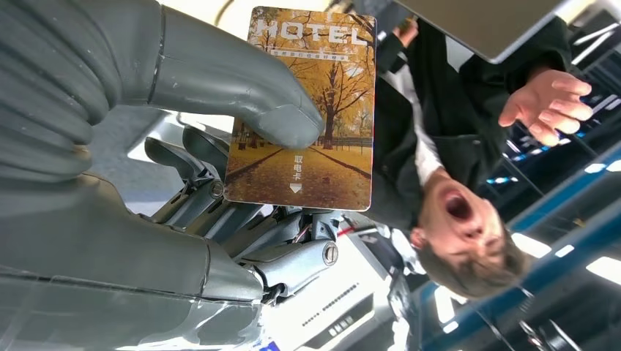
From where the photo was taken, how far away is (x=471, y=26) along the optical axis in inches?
10.30

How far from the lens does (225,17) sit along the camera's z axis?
349mm

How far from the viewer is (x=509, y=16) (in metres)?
0.248

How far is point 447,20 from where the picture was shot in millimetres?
276

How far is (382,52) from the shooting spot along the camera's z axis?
0.635 meters

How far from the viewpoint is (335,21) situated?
0.131 metres
